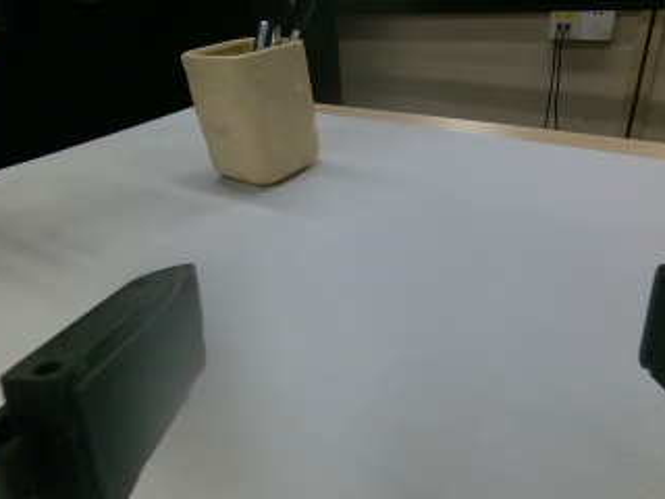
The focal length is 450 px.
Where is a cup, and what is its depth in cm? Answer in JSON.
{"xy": [250, 86], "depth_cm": 34.7}
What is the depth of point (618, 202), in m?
0.322
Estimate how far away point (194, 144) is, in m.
0.518
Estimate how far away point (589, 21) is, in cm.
127.0
